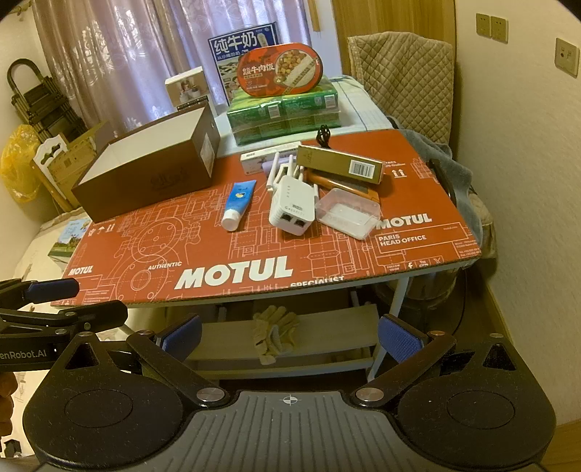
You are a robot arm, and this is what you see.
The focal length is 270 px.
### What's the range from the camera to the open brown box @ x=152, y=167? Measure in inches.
19.1

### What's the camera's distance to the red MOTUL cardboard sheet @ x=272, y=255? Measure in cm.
38.7

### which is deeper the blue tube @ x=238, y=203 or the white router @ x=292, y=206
blue tube

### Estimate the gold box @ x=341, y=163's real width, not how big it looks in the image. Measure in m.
0.039

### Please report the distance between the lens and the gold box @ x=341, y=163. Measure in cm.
41.5

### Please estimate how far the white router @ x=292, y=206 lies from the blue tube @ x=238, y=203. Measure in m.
0.125

